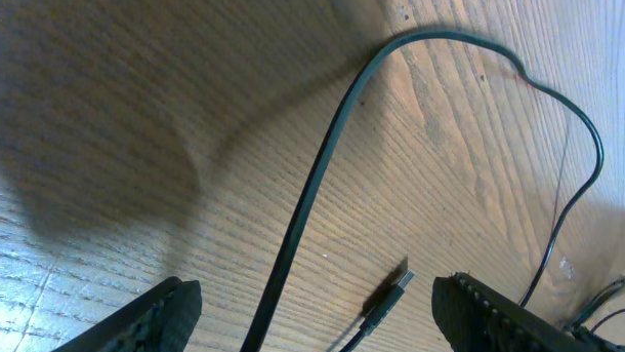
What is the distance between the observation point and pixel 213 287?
132 millimetres

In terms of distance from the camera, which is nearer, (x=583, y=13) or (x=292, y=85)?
(x=292, y=85)

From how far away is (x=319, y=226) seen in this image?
0.510 feet

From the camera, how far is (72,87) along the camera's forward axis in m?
0.087

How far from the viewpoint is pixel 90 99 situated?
0.297 ft

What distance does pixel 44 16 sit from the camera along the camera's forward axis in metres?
0.080

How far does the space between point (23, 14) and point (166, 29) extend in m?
0.032

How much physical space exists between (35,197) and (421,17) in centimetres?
16.1

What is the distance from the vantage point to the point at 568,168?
33.7 cm

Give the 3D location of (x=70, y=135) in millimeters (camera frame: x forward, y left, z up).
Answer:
(90, 66, 11)

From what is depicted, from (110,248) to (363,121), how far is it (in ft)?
0.360

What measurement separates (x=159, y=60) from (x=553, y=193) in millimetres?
377

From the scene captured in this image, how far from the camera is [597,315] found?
739 millimetres

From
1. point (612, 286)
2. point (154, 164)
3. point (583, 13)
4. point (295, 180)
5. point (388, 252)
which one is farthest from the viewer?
point (612, 286)

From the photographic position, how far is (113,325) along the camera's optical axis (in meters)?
0.064

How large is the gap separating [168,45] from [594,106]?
0.397m

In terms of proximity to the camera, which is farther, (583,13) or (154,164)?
(583,13)

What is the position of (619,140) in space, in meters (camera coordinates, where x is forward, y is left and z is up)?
(0.416, -0.392, 0.046)

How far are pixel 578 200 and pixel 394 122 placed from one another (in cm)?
36.3

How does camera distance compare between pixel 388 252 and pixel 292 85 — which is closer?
pixel 292 85

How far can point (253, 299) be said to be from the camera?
0.480 ft

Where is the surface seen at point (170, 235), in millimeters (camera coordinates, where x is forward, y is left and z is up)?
(116, 49, -21)

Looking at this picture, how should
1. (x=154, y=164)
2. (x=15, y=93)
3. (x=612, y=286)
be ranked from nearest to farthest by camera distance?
(x=15, y=93), (x=154, y=164), (x=612, y=286)
